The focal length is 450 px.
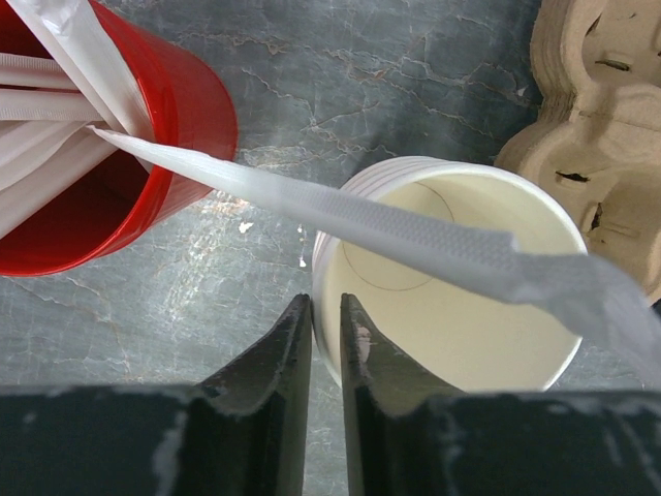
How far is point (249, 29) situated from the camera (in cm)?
28.1

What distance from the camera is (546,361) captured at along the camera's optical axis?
0.152 meters

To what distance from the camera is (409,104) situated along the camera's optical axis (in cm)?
29.4

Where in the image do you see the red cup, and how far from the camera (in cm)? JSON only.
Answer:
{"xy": [185, 124], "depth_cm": 17.9}

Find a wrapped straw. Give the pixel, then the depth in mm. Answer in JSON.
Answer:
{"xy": [422, 243], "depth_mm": 89}

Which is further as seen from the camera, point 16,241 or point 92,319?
point 92,319

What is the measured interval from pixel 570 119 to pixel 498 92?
80 millimetres

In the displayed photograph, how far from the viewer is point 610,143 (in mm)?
224

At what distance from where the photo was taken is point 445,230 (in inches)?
3.48

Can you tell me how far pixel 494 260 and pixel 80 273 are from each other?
0.318 m

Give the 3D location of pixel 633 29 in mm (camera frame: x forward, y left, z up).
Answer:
(246, -169, 122)

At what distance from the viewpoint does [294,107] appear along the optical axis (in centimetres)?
29.3

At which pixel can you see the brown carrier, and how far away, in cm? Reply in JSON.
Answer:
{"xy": [629, 134], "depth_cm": 22.3}

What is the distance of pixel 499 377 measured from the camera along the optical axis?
16.1cm

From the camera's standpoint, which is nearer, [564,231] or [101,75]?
[101,75]

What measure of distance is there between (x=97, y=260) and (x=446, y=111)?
0.265 m

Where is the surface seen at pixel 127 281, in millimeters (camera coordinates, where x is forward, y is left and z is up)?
(322, 147, -24)

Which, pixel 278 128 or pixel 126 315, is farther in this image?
pixel 126 315

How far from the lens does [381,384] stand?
77 millimetres

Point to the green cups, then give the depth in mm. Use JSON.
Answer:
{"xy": [464, 331], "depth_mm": 186}

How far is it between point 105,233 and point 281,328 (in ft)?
0.491
